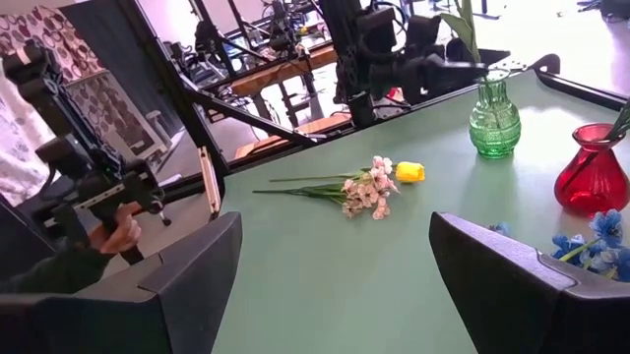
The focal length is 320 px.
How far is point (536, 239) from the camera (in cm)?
37.4
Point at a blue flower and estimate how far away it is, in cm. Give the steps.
Position in the image: (604, 224)
Opposite edges: (604, 214), (608, 244)
Size in pixels = sqrt((608 - 604)^2 + (244 - 214)^2) = 30 px
Physical size ≈ 2.5 cm
Distance from the camera = focal length * physical size / size in pixels = 320 * 2.5 / 30 = 26.7 cm
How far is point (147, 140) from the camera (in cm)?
268.4
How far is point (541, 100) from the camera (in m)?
0.61
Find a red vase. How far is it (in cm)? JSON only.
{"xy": [592, 190], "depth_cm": 35.8}
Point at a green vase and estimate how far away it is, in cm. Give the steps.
Position in the image: (495, 119)
Opposite edges: (495, 70), (495, 158)
Size in pixels = 158 - 70 = 88 px
Physical size ≈ 13.6 cm
Distance from the camera = focal length * physical size / size in pixels = 320 * 13.6 / 88 = 49.5 cm
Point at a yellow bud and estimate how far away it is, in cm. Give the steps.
Position in the image: (409, 170)
Opposite edges: (396, 172), (423, 172)
Size in pixels = 423 - 396 = 27 px
Physical size ≈ 4.3 cm
Distance from the camera = focal length * physical size / size in pixels = 320 * 4.3 / 27 = 51.0 cm
